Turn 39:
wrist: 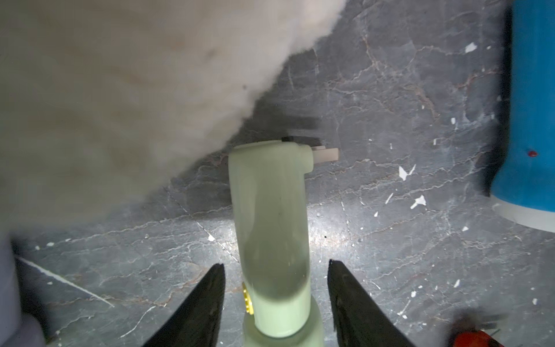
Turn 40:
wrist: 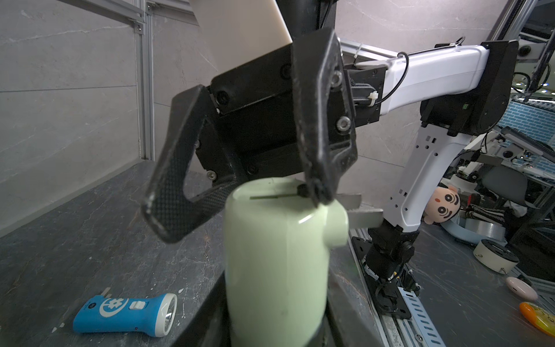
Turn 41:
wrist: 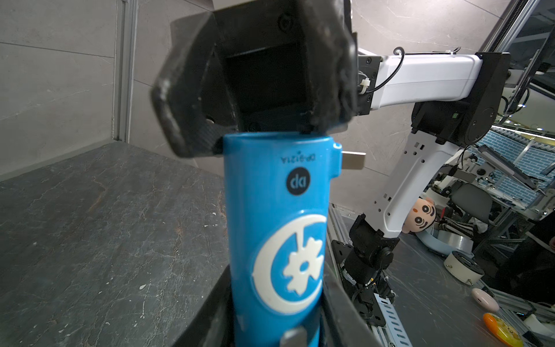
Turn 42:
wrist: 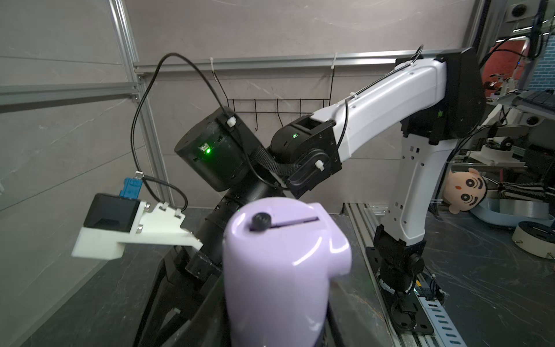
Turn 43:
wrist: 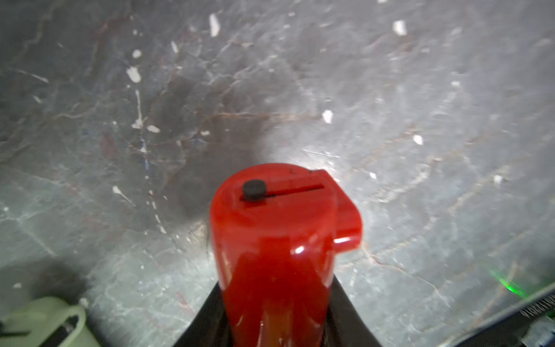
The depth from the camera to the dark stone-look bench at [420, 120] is 10.7 centimetres.
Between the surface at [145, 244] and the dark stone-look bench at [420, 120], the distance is 15.8 centimetres.
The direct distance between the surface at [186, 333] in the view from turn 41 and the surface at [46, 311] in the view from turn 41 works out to 33.3 centimetres.
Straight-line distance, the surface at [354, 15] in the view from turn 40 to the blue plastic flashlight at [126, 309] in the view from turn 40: 80.6 centimetres.
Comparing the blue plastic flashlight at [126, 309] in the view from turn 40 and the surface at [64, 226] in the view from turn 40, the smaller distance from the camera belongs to the blue plastic flashlight at [126, 309] in the view from turn 40.
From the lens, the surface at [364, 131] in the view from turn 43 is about 10.3 centimetres away.
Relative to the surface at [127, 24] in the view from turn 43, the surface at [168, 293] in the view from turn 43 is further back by 3.8 centimetres.
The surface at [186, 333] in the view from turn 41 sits 6.3 centimetres from the camera.
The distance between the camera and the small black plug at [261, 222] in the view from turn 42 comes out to 6.8 centimetres.
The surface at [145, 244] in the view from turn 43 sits 9.8 centimetres from the camera.
